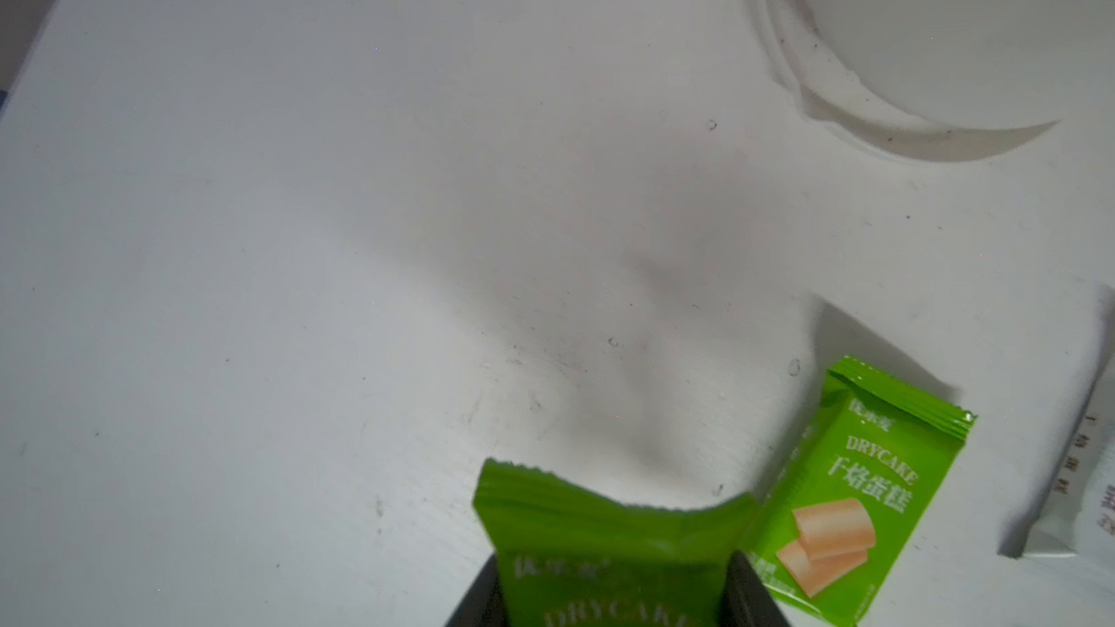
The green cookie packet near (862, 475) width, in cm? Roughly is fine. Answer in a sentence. Edge to edge, the green cookie packet near (862, 475) spans 4 cm.
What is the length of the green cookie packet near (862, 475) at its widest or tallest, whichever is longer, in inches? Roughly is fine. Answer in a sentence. Measured end to end, the green cookie packet near (862, 475) is approximately 3 in.
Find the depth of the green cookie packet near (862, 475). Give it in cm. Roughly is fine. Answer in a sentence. The green cookie packet near (862, 475) has a depth from the camera of 14 cm.
